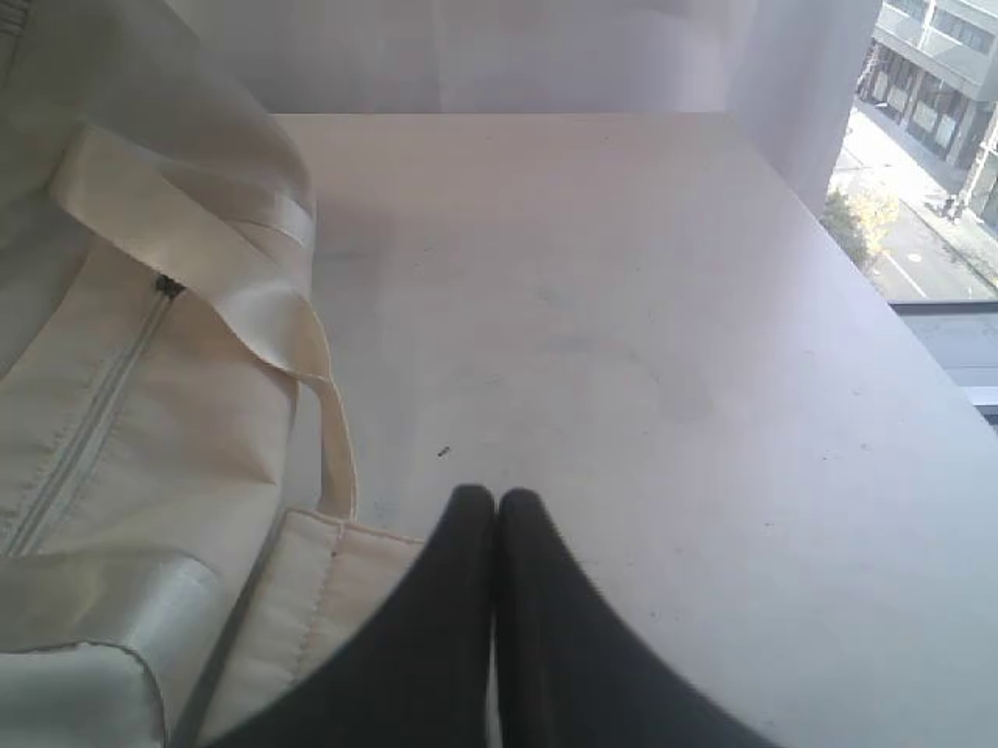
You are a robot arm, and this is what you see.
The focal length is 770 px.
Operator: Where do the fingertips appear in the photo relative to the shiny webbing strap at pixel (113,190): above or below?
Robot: below
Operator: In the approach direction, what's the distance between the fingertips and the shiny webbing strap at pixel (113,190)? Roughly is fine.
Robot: 24 cm
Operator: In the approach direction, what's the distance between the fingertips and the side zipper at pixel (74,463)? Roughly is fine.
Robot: 12 cm
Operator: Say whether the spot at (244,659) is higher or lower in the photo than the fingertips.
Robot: lower
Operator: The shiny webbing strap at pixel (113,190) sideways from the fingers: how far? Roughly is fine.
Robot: 16 cm left
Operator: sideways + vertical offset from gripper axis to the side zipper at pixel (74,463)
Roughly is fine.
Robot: 14 cm left; 5 cm down
